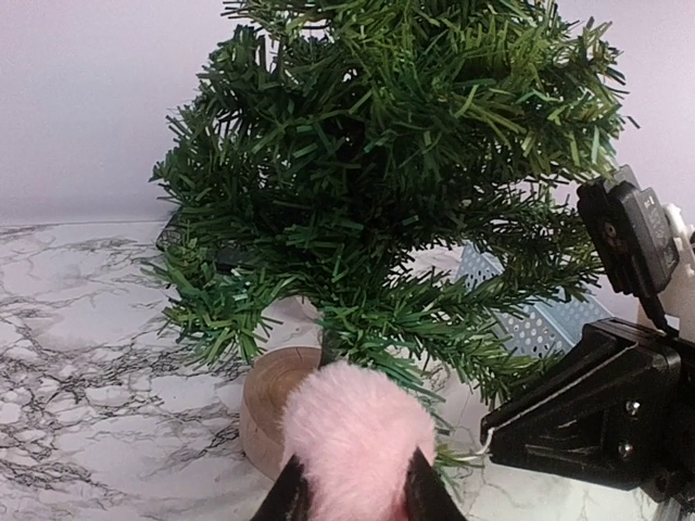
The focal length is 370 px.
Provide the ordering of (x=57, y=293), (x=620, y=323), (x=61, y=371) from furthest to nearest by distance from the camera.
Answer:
(x=57, y=293)
(x=61, y=371)
(x=620, y=323)

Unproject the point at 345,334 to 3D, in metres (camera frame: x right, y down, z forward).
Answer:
(-0.004, 0.032, 0.171)

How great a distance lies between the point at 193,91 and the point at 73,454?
496 millimetres

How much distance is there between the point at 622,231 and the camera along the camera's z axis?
0.399 feet

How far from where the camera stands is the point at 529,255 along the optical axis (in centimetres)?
18.1

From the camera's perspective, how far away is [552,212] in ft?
0.559

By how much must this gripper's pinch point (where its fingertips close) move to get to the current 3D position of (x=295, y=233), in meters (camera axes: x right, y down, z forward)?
(-0.027, -0.068, 0.070)

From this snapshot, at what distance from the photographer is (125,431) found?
220 mm

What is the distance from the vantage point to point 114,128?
0.433m

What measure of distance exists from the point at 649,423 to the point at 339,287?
0.159 meters

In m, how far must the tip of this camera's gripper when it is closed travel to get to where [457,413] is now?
0.288

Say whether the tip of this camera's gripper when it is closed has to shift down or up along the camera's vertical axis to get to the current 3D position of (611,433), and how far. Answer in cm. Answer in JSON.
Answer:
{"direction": "down", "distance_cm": 2.0}

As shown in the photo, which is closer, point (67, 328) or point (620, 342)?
point (620, 342)

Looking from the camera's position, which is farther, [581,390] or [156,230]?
[156,230]

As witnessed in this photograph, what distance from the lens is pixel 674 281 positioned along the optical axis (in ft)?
0.382

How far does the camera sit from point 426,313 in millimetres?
191

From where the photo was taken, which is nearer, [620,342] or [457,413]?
[620,342]

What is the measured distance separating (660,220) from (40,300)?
49.4cm

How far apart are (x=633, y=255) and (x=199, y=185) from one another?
7.33 inches

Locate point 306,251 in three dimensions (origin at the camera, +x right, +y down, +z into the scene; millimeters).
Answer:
(-22, -8, 170)

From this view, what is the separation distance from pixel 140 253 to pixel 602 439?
1.650ft

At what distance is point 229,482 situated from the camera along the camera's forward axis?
21.8cm

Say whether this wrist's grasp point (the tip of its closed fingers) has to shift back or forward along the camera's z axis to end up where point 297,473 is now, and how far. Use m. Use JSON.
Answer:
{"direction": "back", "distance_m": 0.019}

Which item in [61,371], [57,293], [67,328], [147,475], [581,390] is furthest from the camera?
[57,293]

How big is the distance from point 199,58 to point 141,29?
0.101 metres

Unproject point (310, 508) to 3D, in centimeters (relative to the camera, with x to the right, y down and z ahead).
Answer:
(-1.0, 5.4, 6.9)

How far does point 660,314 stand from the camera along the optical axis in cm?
12.5
